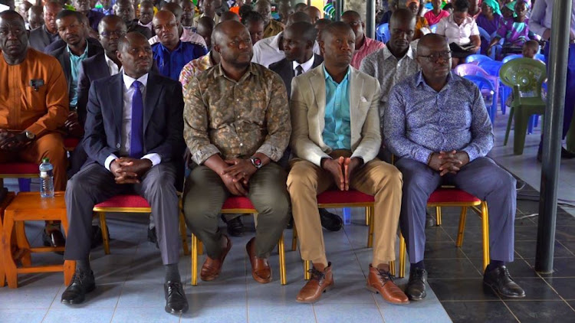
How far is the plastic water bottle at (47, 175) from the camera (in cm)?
405.1
